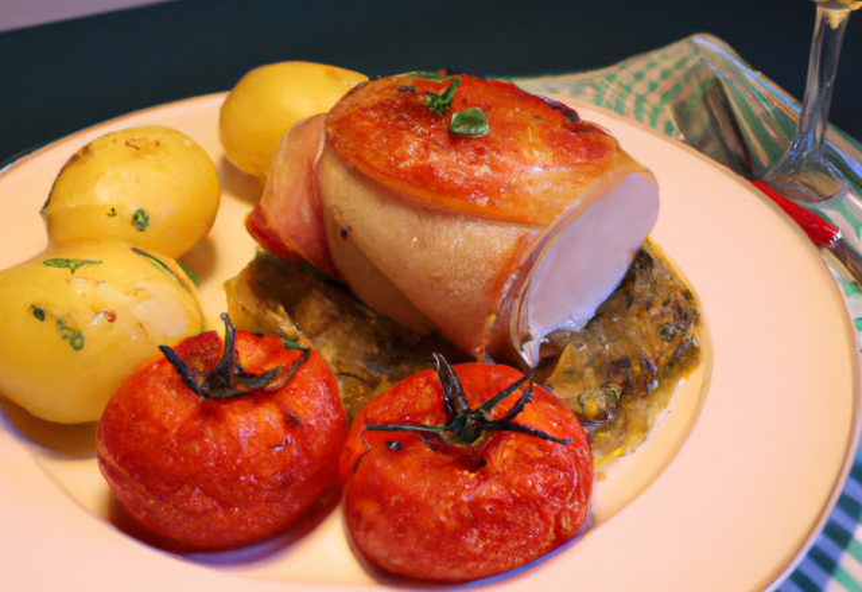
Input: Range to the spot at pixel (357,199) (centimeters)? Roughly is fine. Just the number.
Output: 28
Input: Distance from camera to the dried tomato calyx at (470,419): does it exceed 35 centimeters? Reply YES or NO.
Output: NO
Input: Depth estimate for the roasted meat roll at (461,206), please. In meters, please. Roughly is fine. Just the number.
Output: 0.26
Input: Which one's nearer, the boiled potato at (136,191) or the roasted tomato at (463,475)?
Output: roasted tomato
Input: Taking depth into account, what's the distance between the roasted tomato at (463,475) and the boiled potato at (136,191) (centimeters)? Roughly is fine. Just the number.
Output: 14
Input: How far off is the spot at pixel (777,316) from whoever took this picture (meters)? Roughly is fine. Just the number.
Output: 0.31
